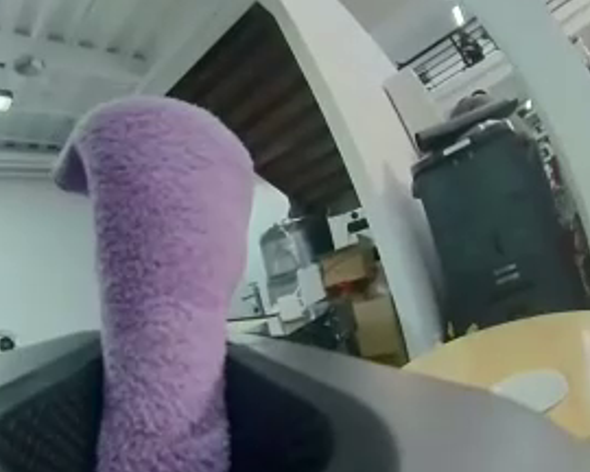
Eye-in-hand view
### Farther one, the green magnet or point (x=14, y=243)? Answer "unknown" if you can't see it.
unknown

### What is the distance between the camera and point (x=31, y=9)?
Maybe 119 cm.

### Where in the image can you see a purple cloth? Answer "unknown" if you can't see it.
(x=164, y=333)

